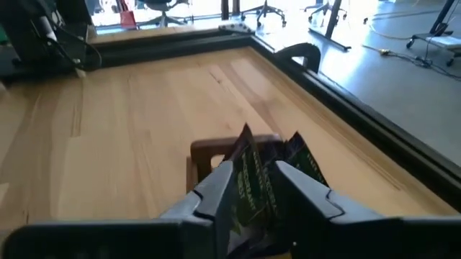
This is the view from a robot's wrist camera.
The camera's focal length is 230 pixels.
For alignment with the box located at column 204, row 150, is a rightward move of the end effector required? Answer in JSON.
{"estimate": false}
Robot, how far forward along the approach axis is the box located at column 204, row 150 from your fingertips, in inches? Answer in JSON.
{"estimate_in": 2.2}
